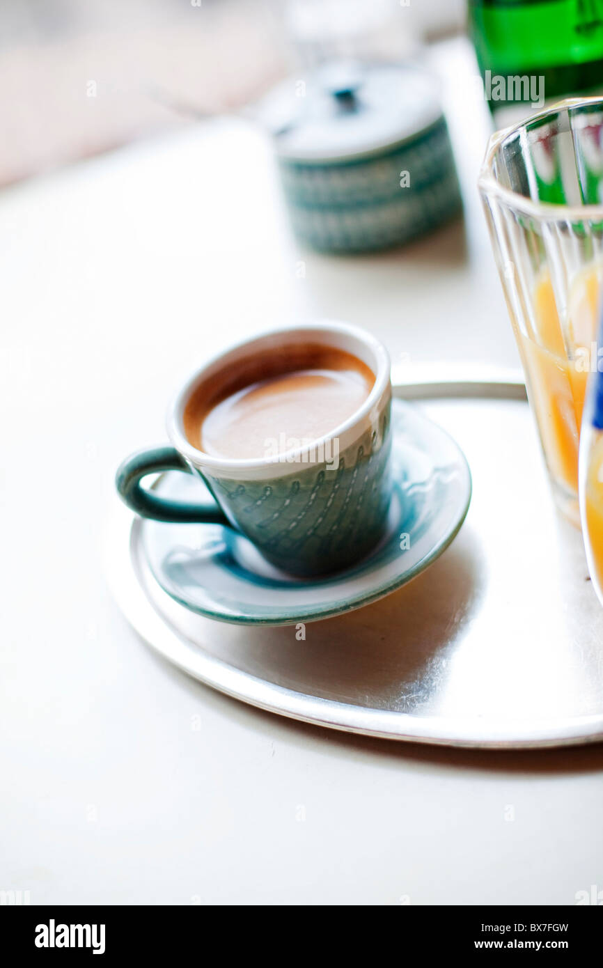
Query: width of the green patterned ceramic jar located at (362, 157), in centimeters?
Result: Approximately 9.3 cm.
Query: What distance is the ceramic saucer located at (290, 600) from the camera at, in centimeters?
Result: Close to 44.5 cm.
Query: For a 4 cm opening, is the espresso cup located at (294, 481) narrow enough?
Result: no
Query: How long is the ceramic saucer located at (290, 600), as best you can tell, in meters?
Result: My estimate is 0.111 m.
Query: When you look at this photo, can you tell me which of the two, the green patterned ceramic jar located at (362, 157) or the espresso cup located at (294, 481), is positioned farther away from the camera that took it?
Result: The green patterned ceramic jar lies farther out.
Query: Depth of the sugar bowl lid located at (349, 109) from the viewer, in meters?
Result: Looks like 0.640 m.
